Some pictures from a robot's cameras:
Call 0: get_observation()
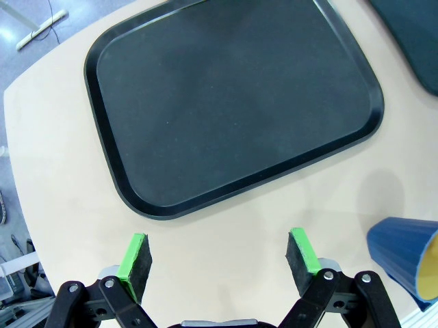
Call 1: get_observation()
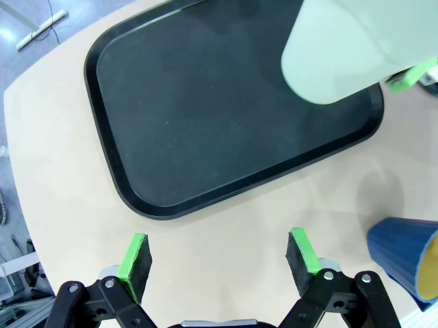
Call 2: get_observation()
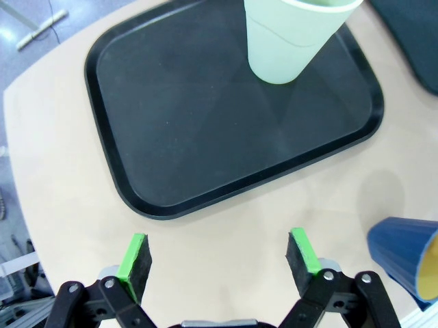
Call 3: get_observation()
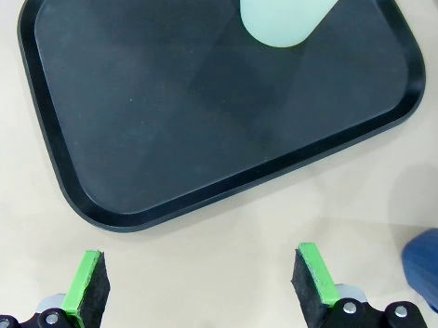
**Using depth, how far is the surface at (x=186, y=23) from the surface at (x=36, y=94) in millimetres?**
Around 148 millimeters.

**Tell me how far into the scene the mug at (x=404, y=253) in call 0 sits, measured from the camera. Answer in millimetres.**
Around 178 millimeters.

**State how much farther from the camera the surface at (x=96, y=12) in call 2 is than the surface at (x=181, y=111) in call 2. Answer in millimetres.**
Around 960 millimeters.

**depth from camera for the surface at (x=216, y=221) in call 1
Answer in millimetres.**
Around 278 millimeters.

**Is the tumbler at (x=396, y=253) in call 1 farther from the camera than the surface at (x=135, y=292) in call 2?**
Yes.

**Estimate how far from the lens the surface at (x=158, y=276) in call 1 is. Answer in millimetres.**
Around 280 millimeters.

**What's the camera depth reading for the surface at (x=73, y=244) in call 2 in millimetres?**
Around 287 millimeters.

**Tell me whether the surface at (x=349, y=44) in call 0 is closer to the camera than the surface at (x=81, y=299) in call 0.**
No.

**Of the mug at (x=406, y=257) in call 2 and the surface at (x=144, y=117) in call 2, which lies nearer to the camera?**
The mug at (x=406, y=257) in call 2.

